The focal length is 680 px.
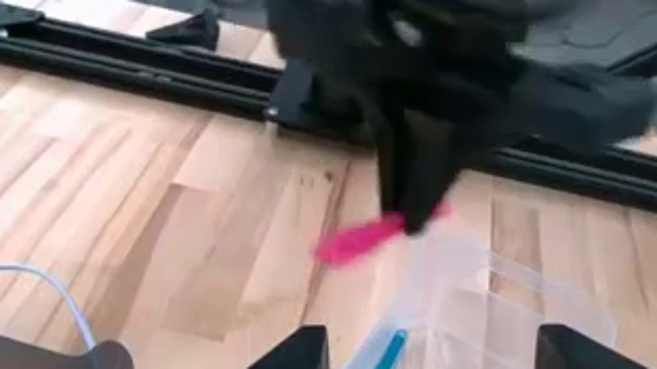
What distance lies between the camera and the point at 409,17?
249 millimetres

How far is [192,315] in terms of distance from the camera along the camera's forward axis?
0.484 metres

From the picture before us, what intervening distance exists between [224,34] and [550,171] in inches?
15.89

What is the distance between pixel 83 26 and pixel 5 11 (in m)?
0.079

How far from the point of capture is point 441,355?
48.1 cm

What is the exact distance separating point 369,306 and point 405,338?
0.140ft

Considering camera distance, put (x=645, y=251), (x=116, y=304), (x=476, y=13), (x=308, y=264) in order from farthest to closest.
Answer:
(x=645, y=251) → (x=308, y=264) → (x=116, y=304) → (x=476, y=13)

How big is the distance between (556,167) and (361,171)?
0.659 feet

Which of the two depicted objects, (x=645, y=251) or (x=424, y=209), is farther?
(x=645, y=251)

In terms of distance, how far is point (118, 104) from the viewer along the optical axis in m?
0.680

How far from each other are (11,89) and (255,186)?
262 mm

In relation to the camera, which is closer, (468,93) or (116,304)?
(468,93)

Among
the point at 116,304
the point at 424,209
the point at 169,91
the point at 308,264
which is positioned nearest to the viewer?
the point at 424,209

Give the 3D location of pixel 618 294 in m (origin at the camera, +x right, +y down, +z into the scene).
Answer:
(0.249, 0.094, 0.564)

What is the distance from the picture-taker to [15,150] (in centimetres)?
60.3

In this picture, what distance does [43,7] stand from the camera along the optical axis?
80.0cm

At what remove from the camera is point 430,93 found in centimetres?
27.6

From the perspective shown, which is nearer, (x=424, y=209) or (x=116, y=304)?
(x=424, y=209)

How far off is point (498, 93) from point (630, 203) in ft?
1.579

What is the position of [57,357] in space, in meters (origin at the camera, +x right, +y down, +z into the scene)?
(-0.150, 0.096, 0.382)

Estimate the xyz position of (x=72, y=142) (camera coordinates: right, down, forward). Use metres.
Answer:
(-0.225, -0.036, 0.622)

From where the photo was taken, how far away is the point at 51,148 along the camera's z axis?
0.612m

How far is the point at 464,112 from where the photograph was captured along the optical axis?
271 mm
